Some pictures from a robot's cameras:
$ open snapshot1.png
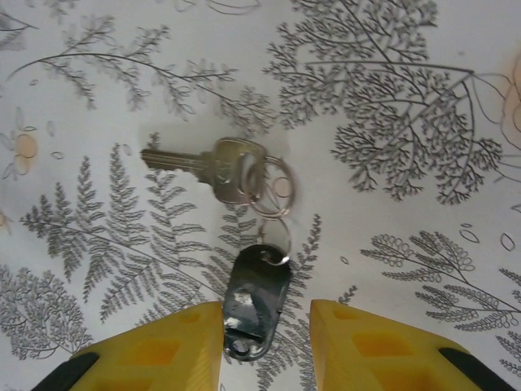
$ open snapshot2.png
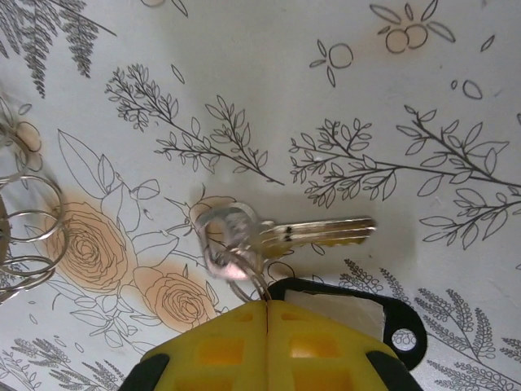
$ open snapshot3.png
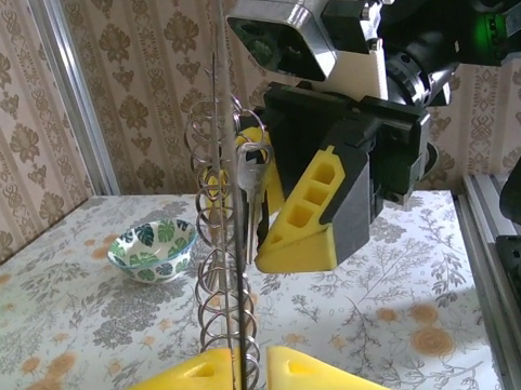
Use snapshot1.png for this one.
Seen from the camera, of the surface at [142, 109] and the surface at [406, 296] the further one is the surface at [142, 109].
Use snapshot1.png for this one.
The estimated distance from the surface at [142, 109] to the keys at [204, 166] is 0.036 meters.
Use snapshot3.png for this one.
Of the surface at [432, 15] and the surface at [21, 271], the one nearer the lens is the surface at [432, 15].
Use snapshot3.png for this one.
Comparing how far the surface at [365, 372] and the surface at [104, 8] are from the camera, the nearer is the surface at [365, 372].
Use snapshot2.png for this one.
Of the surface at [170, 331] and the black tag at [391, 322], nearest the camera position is the black tag at [391, 322].
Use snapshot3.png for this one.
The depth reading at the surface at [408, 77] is 0.246 meters.
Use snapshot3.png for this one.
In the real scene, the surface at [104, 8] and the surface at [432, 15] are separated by 0.683 meters, point to point.
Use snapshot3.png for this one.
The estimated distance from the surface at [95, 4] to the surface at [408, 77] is 0.717 meters.
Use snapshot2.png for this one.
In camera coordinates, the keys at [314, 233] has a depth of 0.093 meters.
